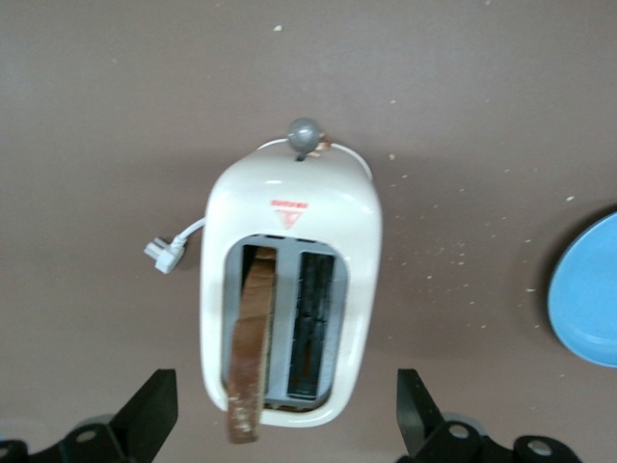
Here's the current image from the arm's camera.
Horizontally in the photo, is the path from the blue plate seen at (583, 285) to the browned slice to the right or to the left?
left
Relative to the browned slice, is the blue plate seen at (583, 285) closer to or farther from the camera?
farther
